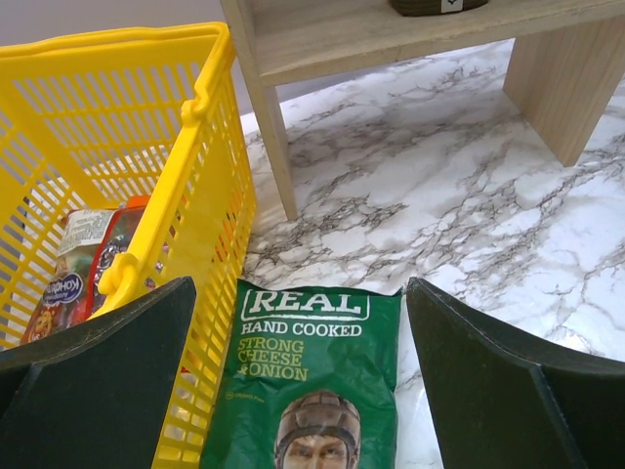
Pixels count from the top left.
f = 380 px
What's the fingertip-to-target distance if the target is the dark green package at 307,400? 23.2 centimetres
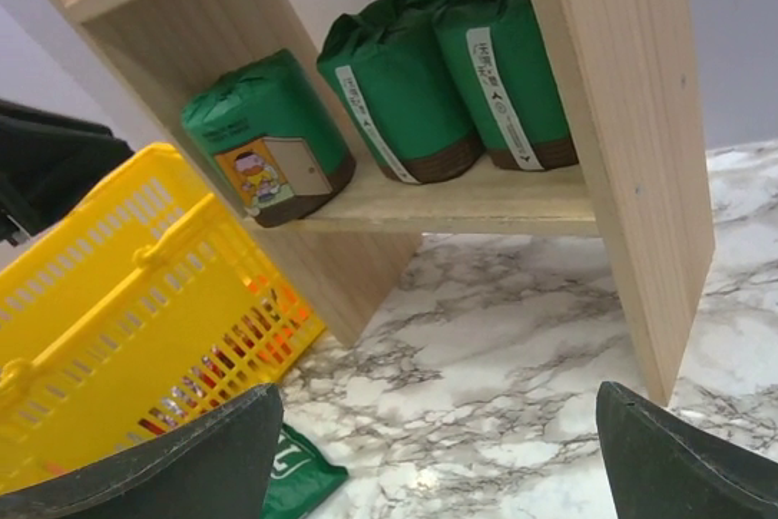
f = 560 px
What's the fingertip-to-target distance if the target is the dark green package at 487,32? 27.0 centimetres
